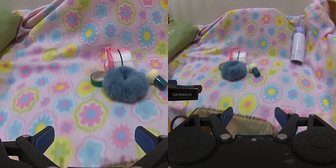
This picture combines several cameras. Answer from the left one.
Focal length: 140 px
If I'm looking through this camera, how far away is the green tape roll at (97, 78)?

~34.8 centimetres

Find which of the flowered blanket at (63, 77) and the mushroom-shaped stamp at (157, 79) lies farther from the camera.

the flowered blanket

Is the fluffy blue scrunchie at (125, 84)'s width under 7.8 centimetres? Reply YES or NO.

NO

Tell me the distance between the green tape roll at (97, 78) and the flowered blanket at (63, 77).

~10.5 centimetres

